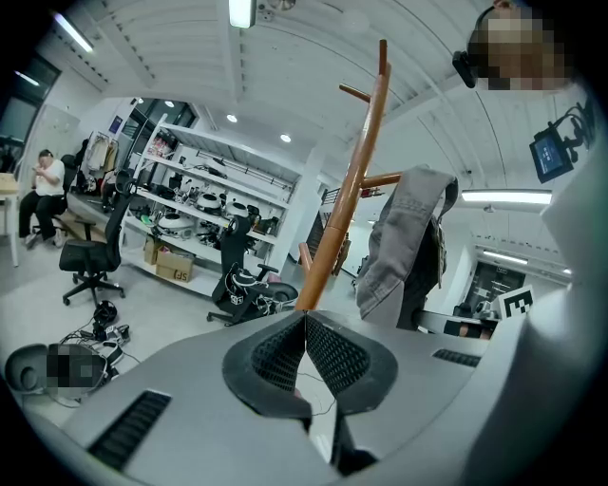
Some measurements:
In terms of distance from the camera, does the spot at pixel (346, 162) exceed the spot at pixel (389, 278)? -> yes
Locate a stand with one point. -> (347, 205)
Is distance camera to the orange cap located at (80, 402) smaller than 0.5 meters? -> orange cap not visible
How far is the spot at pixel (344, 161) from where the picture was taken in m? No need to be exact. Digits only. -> 2.3
